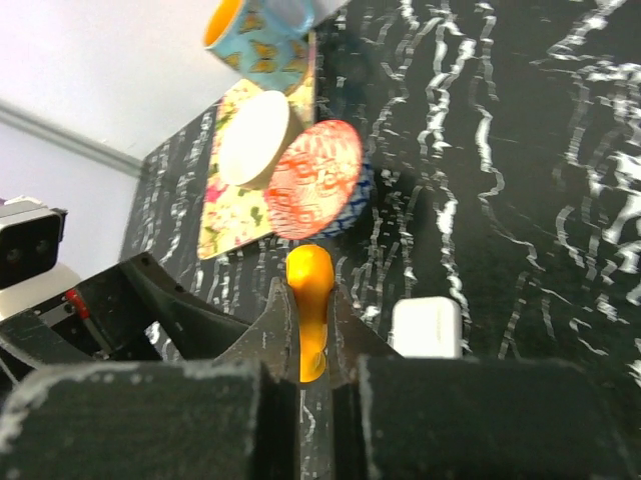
I wonder if the spot at pixel column 464, row 309 is further away from the camera than the spot at pixel column 419, row 73. Return a boolean.
false

camera to the spot at pixel column 24, row 266 distance pls
Roughly is fine. Reply in plain English.
The spot at pixel column 24, row 266 is at a depth of 236 millimeters.

Camera distance of the spot at pixel column 49, row 336? Roughly is fine. Reply in plain English.
Measured from the camera, the spot at pixel column 49, row 336 is 200 millimeters away.

How far does the spot at pixel column 275, row 327 lie from the point of view of this shot? Roughly is fine. Reply in plain English.
The camera sees the spot at pixel column 275, row 327 at a depth of 98 millimeters.

Is the spot at pixel column 277, row 318 nearer to the point the photo was taken from than the spot at pixel column 192, row 35? Return a boolean.
true

What's the as-the-crow-flies distance from the spot at pixel column 277, row 318 to the spot at pixel column 192, row 35? Roughly is fine. Reply in plain English.
Straight-line distance, the spot at pixel column 277, row 318 to the spot at pixel column 192, row 35: 604 millimeters.

distance the spot at pixel column 419, row 73 and the spot at pixel column 24, row 266
Roughly is fine. Reply in plain English.
The real-world distance between the spot at pixel column 419, row 73 and the spot at pixel column 24, row 266 is approximately 360 millimeters.

